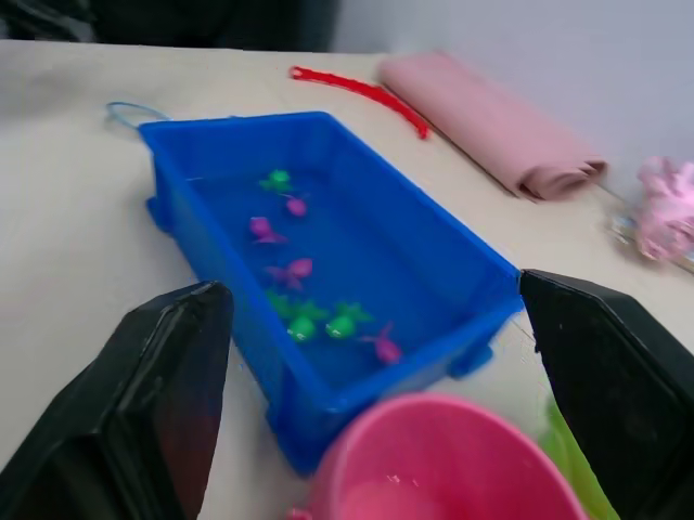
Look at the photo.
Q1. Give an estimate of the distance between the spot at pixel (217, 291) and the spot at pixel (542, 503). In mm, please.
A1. 189 millimetres

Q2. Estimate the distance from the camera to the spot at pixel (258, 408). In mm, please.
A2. 271 millimetres

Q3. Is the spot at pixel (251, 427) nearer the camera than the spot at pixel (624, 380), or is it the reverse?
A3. the spot at pixel (624, 380)

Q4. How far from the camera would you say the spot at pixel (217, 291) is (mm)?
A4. 88 millimetres

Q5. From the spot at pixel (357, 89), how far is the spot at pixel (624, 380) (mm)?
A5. 755 millimetres

